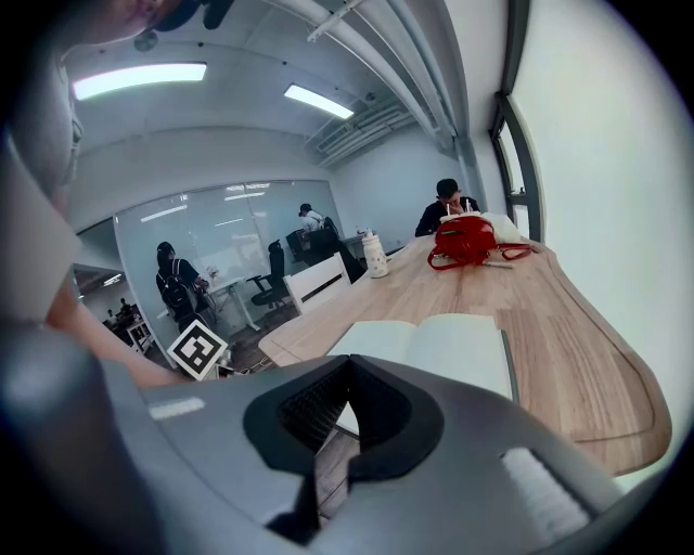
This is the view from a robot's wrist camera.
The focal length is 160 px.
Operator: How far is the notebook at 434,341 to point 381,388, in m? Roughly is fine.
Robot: roughly 0.21 m
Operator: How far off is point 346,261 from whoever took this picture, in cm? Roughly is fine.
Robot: Approximately 143 cm.
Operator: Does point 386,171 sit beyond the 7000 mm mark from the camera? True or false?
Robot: false
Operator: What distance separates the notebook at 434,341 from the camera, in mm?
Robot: I'd say 228 mm.
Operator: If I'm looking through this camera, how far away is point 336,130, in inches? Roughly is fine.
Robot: Point 336,130 sits about 106 in away.
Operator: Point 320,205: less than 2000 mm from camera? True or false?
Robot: false
